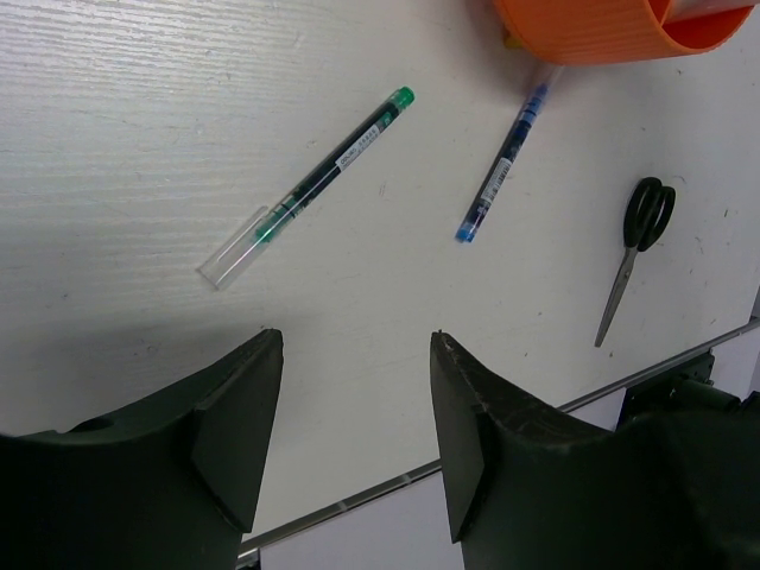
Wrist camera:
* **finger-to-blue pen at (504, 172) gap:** 194 mm.
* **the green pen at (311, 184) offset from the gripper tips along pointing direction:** 102 mm.
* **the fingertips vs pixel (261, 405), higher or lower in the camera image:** Higher.
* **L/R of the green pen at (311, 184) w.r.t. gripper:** Left.
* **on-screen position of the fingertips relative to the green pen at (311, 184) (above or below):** Below.
